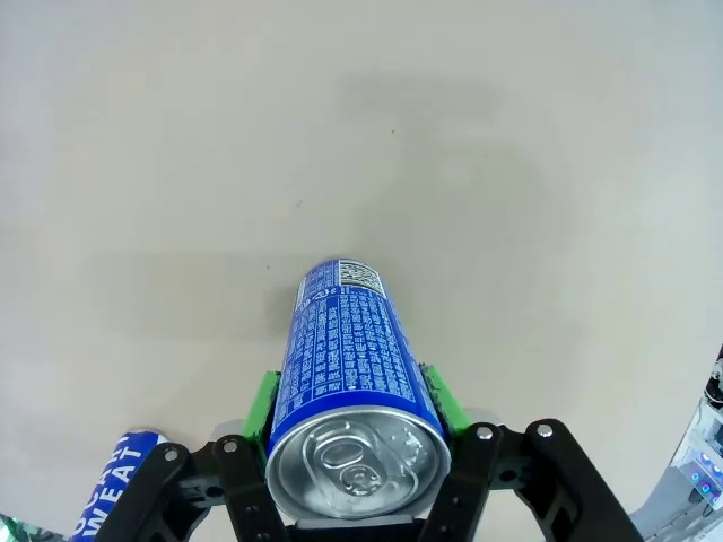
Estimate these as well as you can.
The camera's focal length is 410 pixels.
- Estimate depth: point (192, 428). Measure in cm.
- Around 25 cm
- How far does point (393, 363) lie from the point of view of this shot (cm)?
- Around 12 cm
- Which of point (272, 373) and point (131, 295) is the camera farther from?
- Point (131, 295)
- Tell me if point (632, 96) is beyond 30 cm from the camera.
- No
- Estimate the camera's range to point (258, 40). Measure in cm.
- Around 18 cm
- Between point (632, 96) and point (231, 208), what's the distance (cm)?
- Around 25 cm
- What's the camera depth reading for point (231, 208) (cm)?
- Around 21 cm
